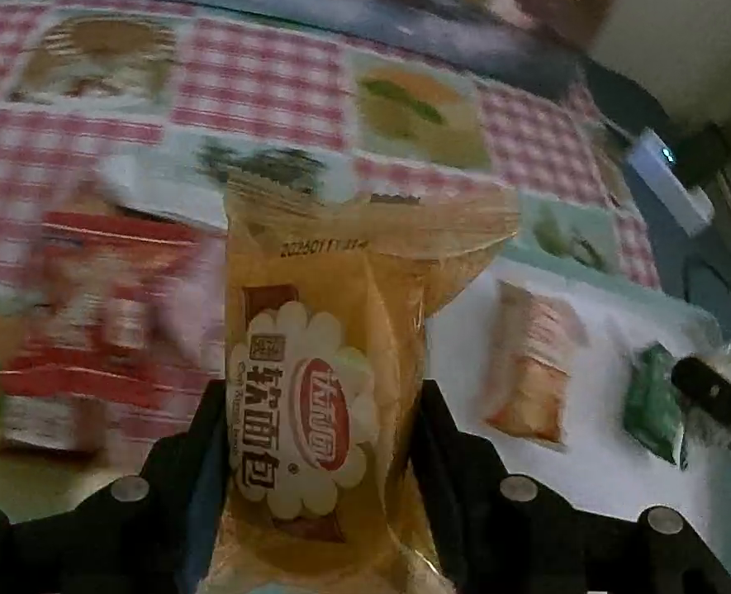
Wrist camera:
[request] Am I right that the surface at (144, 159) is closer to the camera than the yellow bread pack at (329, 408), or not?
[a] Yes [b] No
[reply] b
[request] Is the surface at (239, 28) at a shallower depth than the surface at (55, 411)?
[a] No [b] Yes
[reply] a
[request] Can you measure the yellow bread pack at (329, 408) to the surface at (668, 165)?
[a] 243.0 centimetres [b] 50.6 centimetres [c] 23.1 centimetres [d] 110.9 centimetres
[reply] b
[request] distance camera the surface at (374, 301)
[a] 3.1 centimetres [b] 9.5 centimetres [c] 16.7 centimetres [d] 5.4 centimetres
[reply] b
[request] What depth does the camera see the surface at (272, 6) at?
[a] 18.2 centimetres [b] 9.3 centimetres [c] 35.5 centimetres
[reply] c
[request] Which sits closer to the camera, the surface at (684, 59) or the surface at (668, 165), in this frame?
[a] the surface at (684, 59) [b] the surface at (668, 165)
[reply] b
